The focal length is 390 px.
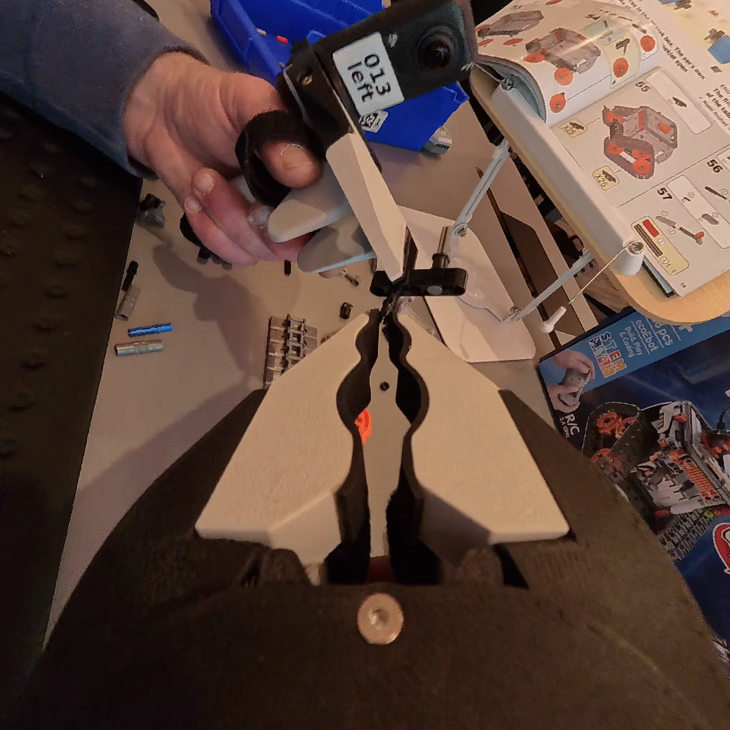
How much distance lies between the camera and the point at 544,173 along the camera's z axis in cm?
33.4

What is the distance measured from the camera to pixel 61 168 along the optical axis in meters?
0.25

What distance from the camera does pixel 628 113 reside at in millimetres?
320

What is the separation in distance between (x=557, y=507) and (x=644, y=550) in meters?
0.01

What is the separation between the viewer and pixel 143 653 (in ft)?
0.16

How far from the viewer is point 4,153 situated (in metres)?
0.24

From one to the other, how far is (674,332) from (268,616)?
17.01 inches

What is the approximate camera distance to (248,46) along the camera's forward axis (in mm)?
406

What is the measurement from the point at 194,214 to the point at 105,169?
107 mm

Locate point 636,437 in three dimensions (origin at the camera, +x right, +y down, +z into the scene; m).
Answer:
(0.260, 0.068, 0.357)

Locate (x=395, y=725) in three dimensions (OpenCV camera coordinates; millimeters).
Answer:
(3, 38, 42)

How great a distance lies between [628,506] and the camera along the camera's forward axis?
0.218 ft

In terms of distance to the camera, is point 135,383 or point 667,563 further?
point 135,383

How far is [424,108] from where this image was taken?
515 mm

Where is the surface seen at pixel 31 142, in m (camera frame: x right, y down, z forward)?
(-0.209, -0.141, 0.250)

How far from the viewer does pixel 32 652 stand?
0.16 m

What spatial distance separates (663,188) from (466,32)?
0.23 m

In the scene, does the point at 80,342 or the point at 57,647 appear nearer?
the point at 57,647

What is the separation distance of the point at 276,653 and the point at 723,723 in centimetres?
5.2

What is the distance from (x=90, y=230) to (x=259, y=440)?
0.24 metres

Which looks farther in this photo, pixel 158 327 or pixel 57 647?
pixel 158 327
